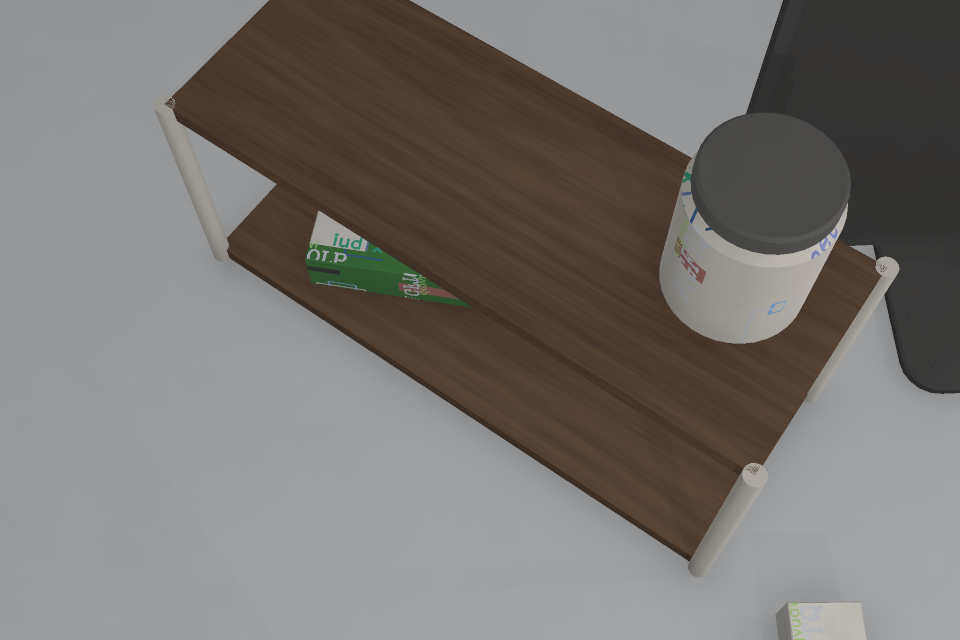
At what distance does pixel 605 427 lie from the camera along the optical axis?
2.779 feet

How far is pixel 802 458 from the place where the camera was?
33.45 inches

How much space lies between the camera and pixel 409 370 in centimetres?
86.7

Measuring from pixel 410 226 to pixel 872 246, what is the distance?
1.327 feet

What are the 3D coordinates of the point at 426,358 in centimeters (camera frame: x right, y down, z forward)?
(-3.9, 2.8, 87.1)

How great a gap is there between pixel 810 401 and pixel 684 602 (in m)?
0.177

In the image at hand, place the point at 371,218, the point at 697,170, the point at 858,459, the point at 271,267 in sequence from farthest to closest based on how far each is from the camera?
1. the point at 271,267
2. the point at 858,459
3. the point at 371,218
4. the point at 697,170

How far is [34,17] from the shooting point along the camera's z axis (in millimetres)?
1029

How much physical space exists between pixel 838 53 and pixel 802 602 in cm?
34.8

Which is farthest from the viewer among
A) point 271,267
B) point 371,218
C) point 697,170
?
point 271,267

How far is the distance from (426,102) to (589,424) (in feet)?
0.839

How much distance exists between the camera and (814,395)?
33.72 inches

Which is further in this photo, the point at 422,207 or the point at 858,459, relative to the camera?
the point at 858,459

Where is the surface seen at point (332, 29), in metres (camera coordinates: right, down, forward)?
(-0.096, -0.189, 0.781)

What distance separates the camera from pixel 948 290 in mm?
898

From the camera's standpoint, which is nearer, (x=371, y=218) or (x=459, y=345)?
(x=371, y=218)

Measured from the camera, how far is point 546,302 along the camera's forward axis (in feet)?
2.268

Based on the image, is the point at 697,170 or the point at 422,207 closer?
the point at 697,170

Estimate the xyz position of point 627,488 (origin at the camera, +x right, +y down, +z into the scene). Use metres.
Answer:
(0.102, 0.116, 0.827)

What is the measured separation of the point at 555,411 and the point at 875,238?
0.251m

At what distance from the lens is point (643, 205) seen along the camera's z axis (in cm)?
72.0

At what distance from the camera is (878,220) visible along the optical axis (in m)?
0.802

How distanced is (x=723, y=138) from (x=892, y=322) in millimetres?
353
